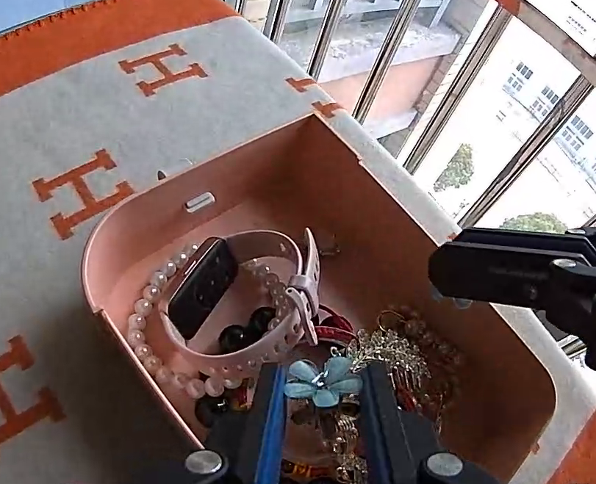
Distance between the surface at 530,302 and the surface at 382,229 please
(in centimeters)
9.5 cm
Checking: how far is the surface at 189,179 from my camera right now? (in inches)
7.2 in
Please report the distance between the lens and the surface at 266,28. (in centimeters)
81.3 cm
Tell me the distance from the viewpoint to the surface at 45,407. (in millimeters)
160 mm
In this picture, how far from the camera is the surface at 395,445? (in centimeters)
8.2 cm
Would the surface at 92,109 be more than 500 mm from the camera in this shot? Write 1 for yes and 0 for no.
0
